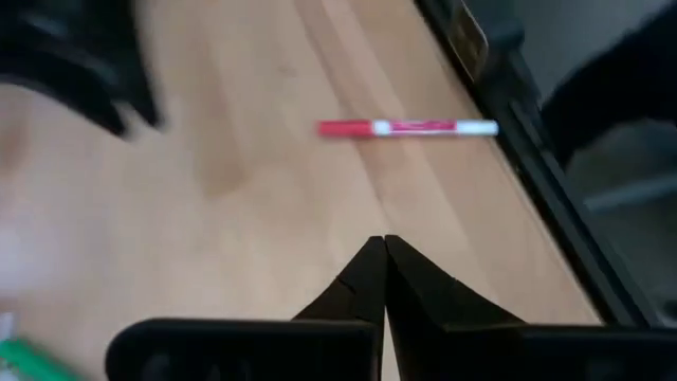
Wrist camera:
Would you say the surface at 3,161 or the pink-red marker is farther from the camera? Use a full sentence.
In this photo, of the surface at 3,161 and the pink-red marker, the more distant one is the surface at 3,161.

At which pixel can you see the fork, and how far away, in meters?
I can't see the fork here.

For the log: distance between the surface at 76,116 and the surface at 346,68? No need to be exact. Use a full sentence.
From the surface at 76,116 to the surface at 346,68 it is 0.30m.

